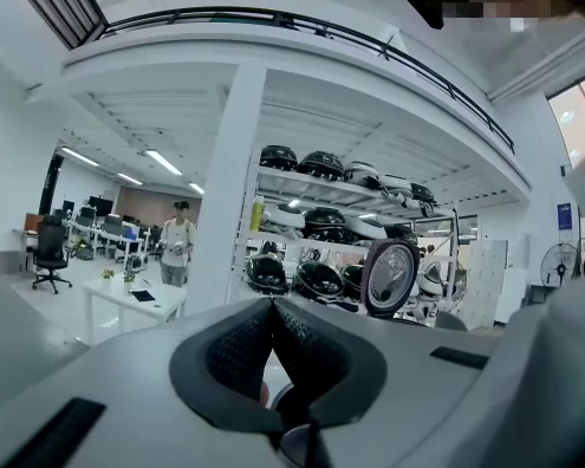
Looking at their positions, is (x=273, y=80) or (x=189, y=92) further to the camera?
(x=189, y=92)

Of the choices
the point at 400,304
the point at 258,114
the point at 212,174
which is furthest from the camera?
the point at 258,114

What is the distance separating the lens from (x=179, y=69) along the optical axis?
3.082 feet

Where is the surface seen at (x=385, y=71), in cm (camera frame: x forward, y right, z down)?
(113.1, 87.4, -137.5)

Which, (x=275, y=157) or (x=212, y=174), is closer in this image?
(x=212, y=174)

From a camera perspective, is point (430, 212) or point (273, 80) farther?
point (430, 212)

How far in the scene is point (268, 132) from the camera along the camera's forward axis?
7.771ft

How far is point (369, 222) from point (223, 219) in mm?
1050

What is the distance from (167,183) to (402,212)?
660.7 cm

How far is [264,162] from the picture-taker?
1.108 metres

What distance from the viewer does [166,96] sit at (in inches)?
58.58

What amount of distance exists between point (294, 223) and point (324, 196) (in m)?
0.607

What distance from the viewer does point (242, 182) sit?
3.311 ft

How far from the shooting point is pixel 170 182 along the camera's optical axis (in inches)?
202.39

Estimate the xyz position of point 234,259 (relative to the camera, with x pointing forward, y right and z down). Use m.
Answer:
(1.069, -0.354, 0.162)

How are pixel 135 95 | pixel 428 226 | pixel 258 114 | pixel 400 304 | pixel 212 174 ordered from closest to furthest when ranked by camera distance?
1. pixel 400 304
2. pixel 212 174
3. pixel 258 114
4. pixel 135 95
5. pixel 428 226

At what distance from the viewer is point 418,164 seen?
265.7 centimetres

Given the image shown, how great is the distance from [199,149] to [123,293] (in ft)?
9.694

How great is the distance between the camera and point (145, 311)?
102.4 centimetres

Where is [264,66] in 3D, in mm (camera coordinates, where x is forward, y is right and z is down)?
(995, -176, -1246)

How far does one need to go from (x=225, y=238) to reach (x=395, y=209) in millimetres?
1702

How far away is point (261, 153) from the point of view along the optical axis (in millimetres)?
1134

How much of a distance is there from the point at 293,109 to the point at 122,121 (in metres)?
2.906
